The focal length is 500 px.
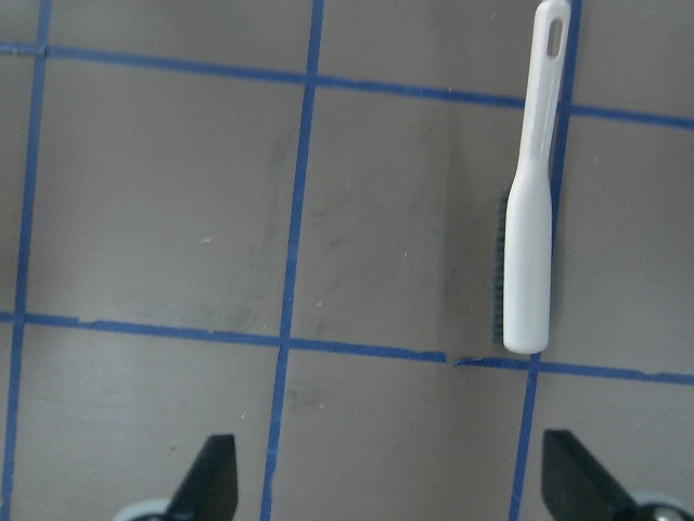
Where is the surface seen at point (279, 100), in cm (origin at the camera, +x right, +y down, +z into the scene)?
(-6.3, -14.6, 45.5)

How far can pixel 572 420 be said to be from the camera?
48.2 centimetres

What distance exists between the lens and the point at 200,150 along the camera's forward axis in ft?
1.497

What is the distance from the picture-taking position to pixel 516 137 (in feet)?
1.521

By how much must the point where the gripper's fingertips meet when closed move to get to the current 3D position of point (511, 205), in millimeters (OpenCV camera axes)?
(125, -105, 264)

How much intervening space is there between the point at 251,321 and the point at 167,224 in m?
0.117

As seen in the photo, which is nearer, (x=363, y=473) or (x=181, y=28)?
(x=181, y=28)

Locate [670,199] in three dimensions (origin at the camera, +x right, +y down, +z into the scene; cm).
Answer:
(30.2, -5.9, 47.1)

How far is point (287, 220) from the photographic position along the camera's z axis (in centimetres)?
46.2

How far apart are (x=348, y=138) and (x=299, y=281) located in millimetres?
139

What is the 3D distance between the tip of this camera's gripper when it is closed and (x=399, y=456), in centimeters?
34.5

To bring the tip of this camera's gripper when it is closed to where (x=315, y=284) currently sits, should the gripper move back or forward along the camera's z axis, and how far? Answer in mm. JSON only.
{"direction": "forward", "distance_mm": 306}

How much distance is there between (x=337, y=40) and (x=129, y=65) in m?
0.188

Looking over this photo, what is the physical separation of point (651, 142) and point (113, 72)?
49.6 cm

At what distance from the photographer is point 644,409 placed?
1.585ft

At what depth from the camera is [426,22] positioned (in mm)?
454

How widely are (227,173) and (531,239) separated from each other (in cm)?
27.2

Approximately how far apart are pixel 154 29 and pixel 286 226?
0.691ft

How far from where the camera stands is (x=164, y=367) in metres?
0.467

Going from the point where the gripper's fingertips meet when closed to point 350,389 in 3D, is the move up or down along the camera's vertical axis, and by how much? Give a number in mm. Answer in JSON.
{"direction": "down", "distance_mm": 62}

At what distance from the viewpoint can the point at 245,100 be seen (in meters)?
0.455

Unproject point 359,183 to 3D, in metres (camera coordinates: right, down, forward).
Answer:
(0.010, -0.072, 0.462)

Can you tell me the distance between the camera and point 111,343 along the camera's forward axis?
464 millimetres
